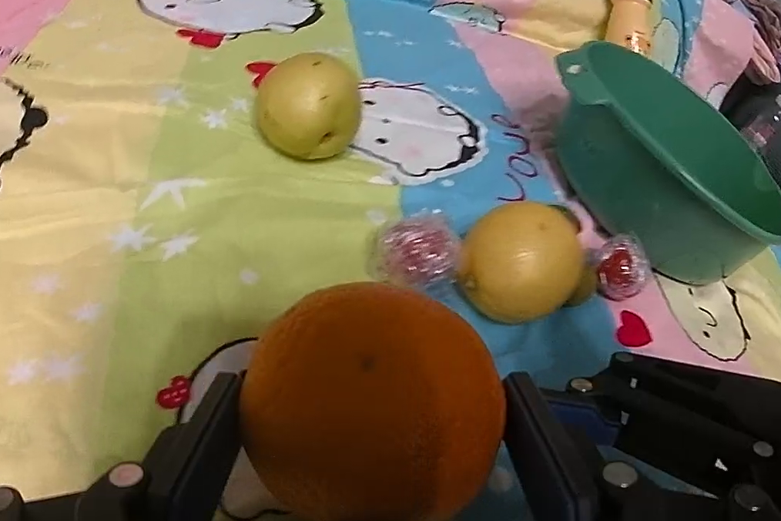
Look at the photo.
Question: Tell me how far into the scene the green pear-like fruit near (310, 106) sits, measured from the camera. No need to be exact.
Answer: Approximately 21 cm.

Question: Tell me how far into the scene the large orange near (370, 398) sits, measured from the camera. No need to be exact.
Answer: Approximately 9 cm.

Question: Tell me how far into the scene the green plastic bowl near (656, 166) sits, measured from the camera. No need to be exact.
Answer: Approximately 23 cm.

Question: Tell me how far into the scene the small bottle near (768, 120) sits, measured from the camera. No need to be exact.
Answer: Approximately 61 cm.

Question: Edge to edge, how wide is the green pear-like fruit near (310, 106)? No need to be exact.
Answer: Approximately 5 cm.

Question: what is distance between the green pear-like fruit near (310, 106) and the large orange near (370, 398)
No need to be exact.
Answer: Approximately 16 cm.

